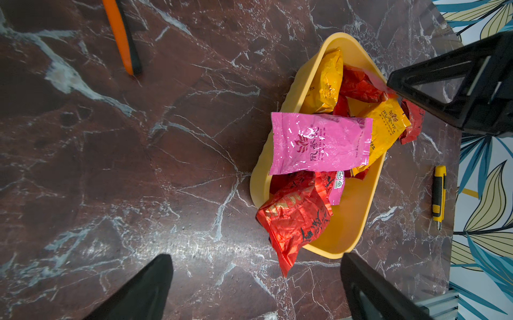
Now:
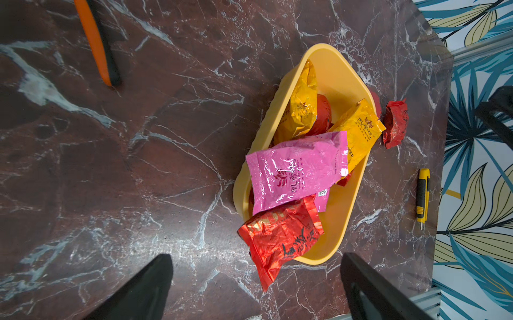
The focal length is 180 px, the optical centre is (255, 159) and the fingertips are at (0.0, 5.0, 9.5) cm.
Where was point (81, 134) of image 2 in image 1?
[103, 122]
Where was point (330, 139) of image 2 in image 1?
[355, 120]
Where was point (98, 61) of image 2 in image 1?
[122, 50]
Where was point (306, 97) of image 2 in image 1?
[333, 80]
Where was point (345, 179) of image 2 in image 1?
[363, 172]
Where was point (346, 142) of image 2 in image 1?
[371, 131]
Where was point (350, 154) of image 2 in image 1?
[371, 146]
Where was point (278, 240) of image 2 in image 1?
[296, 224]
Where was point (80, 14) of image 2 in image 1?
[105, 4]
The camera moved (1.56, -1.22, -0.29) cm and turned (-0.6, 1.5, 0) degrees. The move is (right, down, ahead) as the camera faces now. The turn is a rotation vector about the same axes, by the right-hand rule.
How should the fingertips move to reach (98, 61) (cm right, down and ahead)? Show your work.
Match in image 1: (122, 50)
Lens distortion: small
Without the rotation = (122, 50) rotated by (0.6, -1.5, 0) degrees = (114, 45)
Parallax in x = 114 - 98 = 16 px
Pixels from centre = 114 - 255 = -141 px
Depth = (focal length × move right - pixels from centre × move ahead) / parallax = (180 × 1.56 - (-141) × (-0.29)) / 16 = (280.8 - 40.89) / 16 = 239.91 / 16 = 15.0 cm
Right of the camera ≈ -13.2 cm
Down from the camera ≈ -7.7 cm
Offset = (right, down, depth) - fingertips = (-13.2, -7.7, 15.0) - (0.0, 5.0, 9.5) = (-13.2, -12.7, 5.5) cm
Between the fingers? no
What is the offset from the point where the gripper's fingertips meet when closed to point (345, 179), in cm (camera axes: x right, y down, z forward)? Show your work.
Match in image 1: (363, 172)
Lens distortion: small
Without the rotation = (363, 172) rotated by (0.6, -1.5, 0) degrees = (357, 170)
Parallax in x = 357 - 345 = 12 px
Pixels from centre = 357 - 255 = 102 px
Depth = (focal length × move right - pixels from centre × move ahead) / parallax = (180 × 1.56 - 102 × (-0.29)) / 12 = (280.8 - (-29.58)) / 12 = 310.38 / 12 = 25.9 cm
Right of the camera ≈ 12.8 cm
Down from the camera ≈ 2.7 cm
Offset = (right, down, depth) - fingertips = (12.8, 2.7, 25.9) - (0.0, 5.0, 9.5) = (12.8, -2.3, 16.4) cm
Between the fingers? no
